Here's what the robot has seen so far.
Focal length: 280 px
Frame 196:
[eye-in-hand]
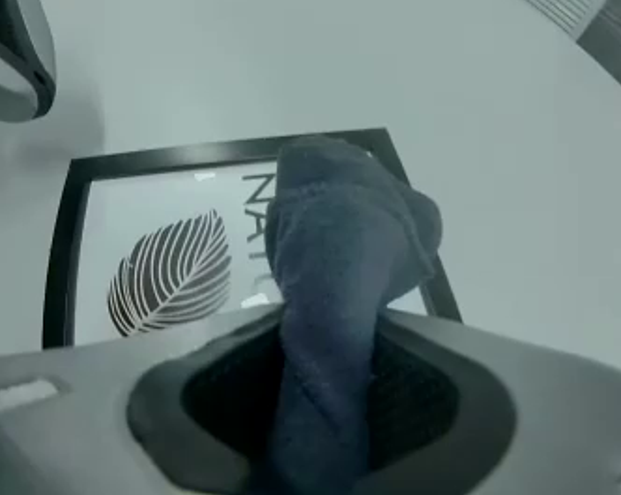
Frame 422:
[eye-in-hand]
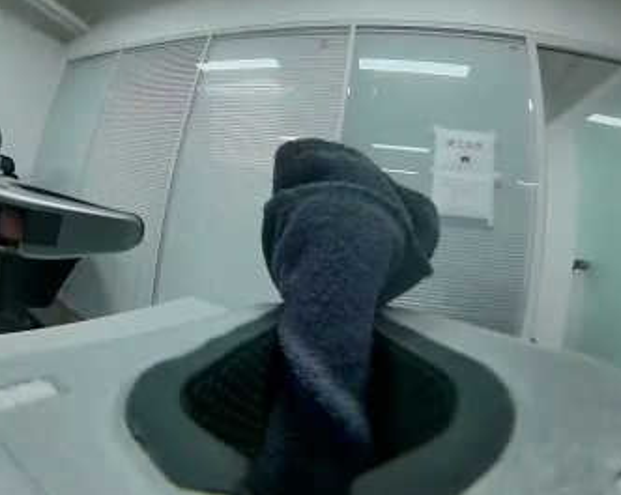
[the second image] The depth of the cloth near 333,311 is 3.6 inches.
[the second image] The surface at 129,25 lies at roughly 77.3 inches from the camera.
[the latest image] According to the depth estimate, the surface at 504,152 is 51.9 inches from the camera.
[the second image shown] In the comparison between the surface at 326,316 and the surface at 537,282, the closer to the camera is the surface at 326,316.
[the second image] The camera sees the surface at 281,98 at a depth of 63.0 inches.
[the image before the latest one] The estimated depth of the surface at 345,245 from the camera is 3.6 inches.
